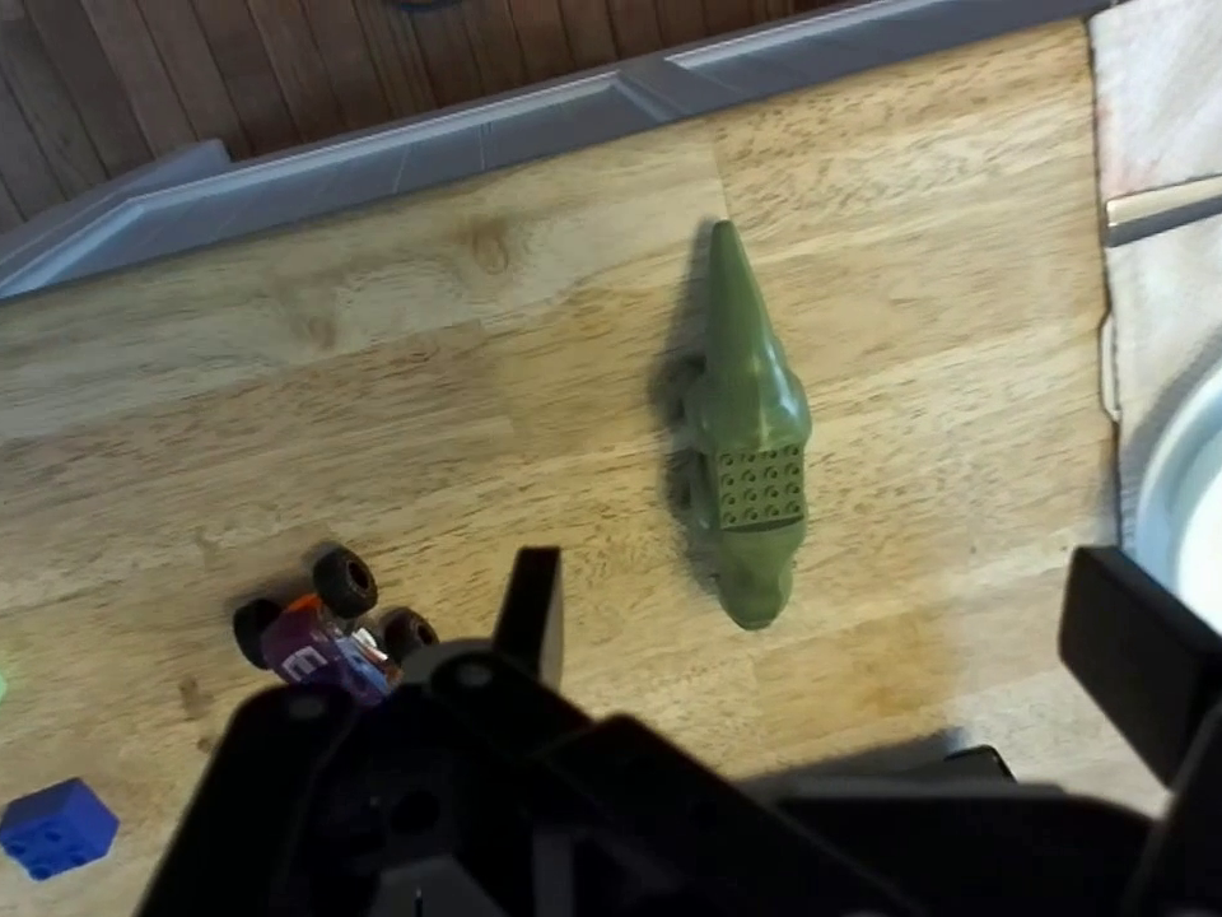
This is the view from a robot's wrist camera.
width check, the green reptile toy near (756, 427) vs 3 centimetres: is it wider Yes
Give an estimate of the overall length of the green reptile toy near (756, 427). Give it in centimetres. ~14.7 centimetres
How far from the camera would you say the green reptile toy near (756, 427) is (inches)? ~12.6 inches
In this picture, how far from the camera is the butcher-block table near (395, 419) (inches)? ~14.1 inches
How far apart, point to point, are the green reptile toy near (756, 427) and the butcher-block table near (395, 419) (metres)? ~0.140 metres
